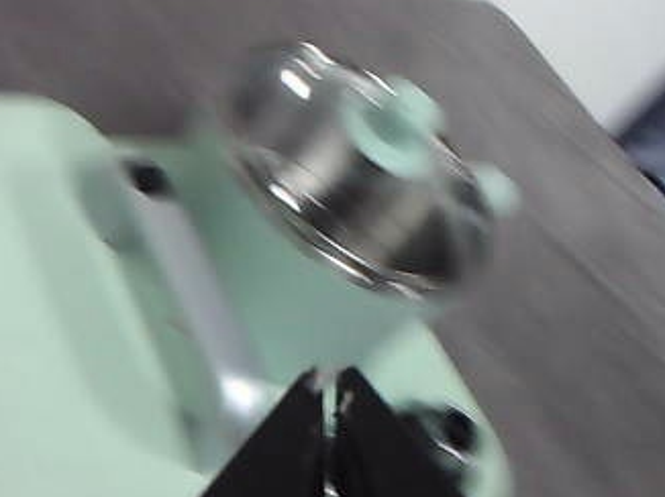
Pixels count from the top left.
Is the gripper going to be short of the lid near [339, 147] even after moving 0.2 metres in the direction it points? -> yes
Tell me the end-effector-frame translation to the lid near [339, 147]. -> right: 0.004 metres; down: 0.072 metres; forward: 0.319 metres
